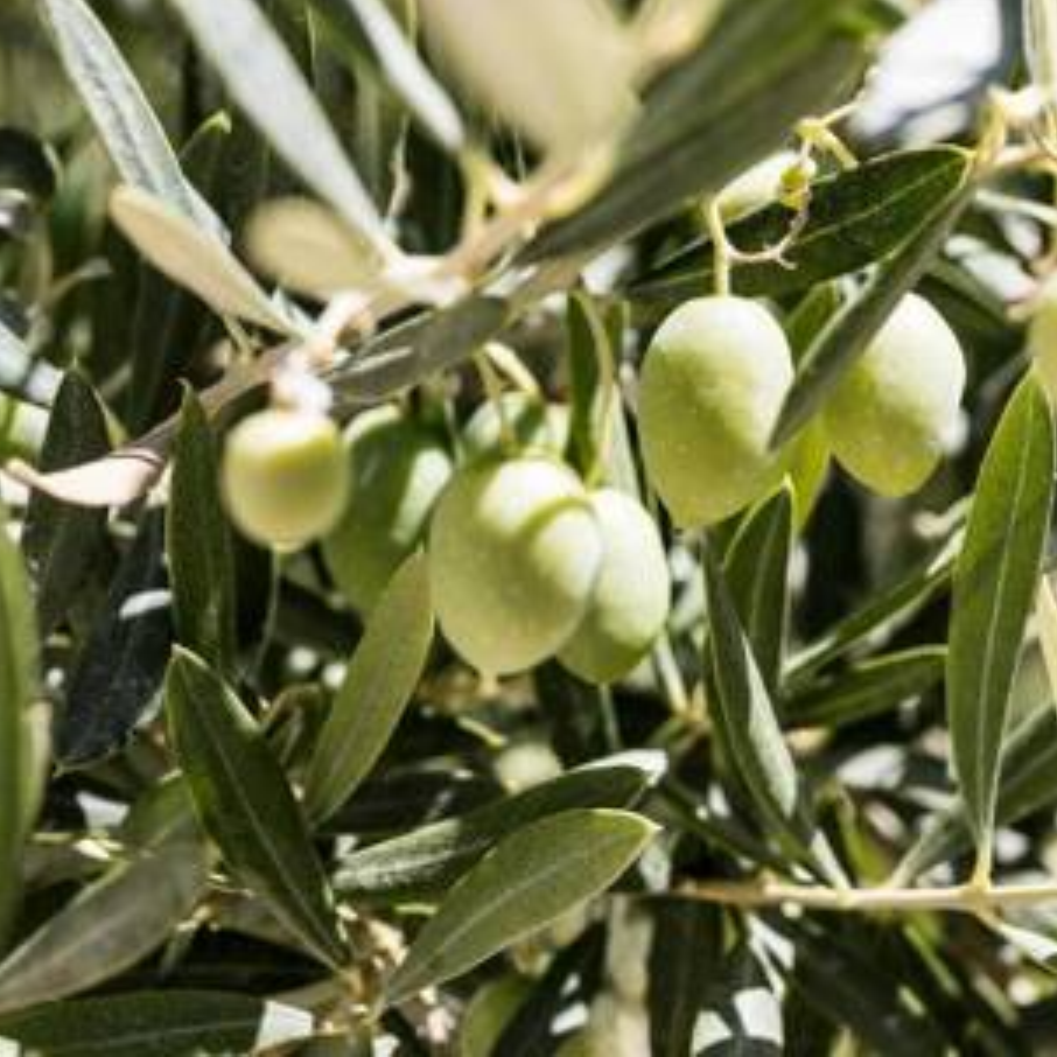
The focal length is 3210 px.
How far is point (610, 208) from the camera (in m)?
0.27
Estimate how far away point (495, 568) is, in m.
0.30
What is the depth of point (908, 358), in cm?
31.4
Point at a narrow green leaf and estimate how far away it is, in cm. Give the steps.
Location: (999, 596)
Edge pixels: (978, 873), (1027, 379)
Apparent size = √((1027 - 978)² + (873 - 379)²) = 496 px
Actual size ≈ 5.2 cm
Distance from the camera = focal length × actual size / apparent size = 3210 × 5.2 / 496 = 33.7 cm
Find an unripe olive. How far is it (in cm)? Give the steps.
Location: (712, 407)
Edge pixels: (698, 526), (726, 295)
Apparent size = √((726 - 698)² + (526 - 295)²) = 233 px
Actual size ≈ 2.2 cm
Distance from the camera = focal length × actual size / apparent size = 3210 × 2.2 / 233 = 30.3 cm
